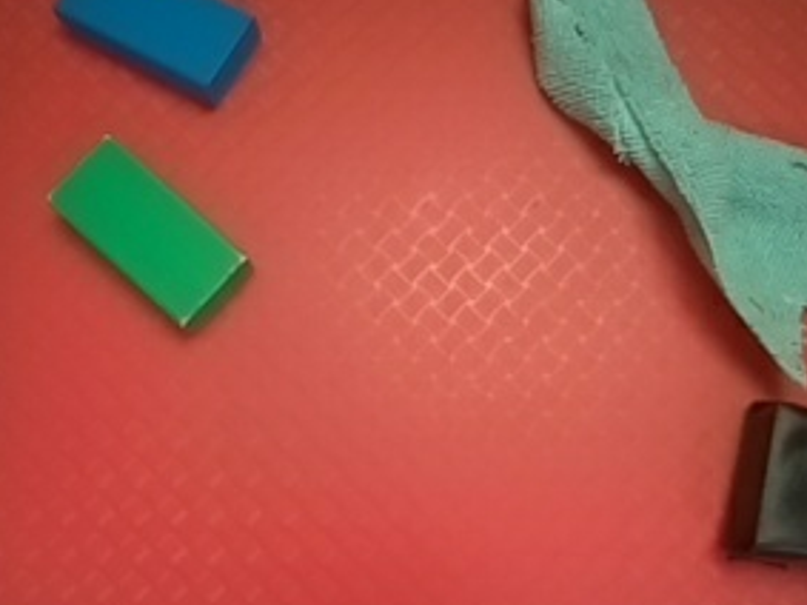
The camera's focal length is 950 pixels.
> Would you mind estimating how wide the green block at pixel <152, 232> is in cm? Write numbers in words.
three centimetres
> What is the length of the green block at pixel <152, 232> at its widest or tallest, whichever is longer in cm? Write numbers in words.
six centimetres
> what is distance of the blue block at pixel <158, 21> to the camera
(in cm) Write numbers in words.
thirty centimetres
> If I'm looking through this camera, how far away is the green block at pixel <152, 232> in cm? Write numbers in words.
twenty-nine centimetres
